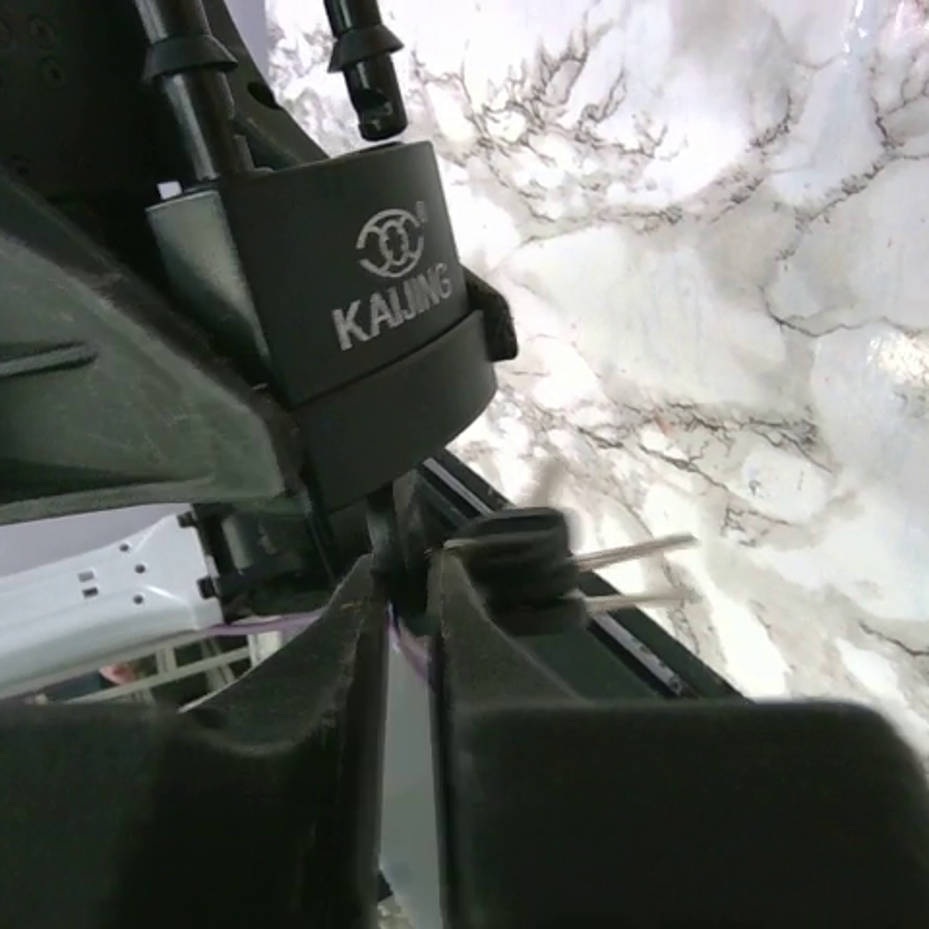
Query: Viewed from the camera, which direction does the key at pixel (384,525) move if it trades places with the spare keys at pixel (527,554): left or right?
Result: right
Query: To correct an aim that landed on the key at pixel (384,525) when the spare keys at pixel (527,554) was the target, which way in the image should it move, left or right?
Result: right
